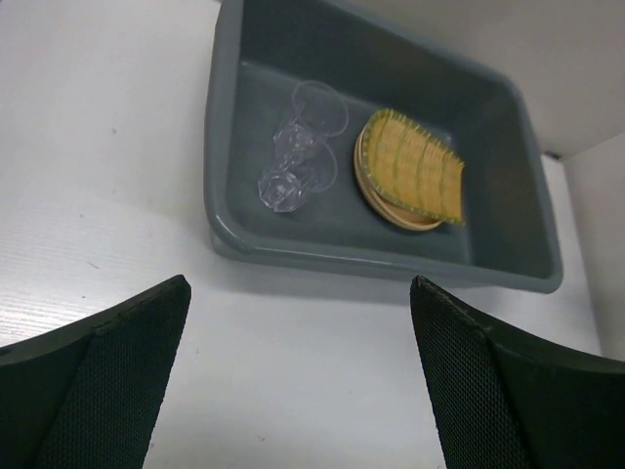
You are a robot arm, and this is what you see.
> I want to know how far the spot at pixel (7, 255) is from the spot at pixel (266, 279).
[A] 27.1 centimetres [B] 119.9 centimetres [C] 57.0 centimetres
[A] 27.1 centimetres
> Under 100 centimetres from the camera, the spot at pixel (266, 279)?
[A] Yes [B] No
[A] Yes
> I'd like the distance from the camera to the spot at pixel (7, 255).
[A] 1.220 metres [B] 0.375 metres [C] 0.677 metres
[B] 0.375 metres
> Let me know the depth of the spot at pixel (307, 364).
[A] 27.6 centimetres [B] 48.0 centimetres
[B] 48.0 centimetres
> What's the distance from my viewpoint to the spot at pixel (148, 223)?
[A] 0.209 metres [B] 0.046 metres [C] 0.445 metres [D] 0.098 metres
[C] 0.445 metres
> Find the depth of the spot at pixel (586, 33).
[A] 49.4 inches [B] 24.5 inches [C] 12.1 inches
[B] 24.5 inches
